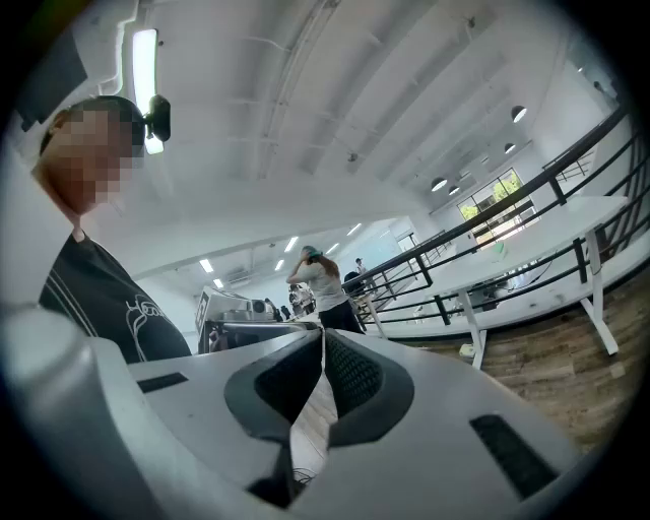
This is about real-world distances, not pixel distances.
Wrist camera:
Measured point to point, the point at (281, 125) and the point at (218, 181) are 5.8 feet apart.
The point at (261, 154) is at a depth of 8.5 feet.
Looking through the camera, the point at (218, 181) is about 9.0 feet away.
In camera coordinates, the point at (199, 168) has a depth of 7.6 feet.
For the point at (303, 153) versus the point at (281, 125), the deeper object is the point at (303, 153).
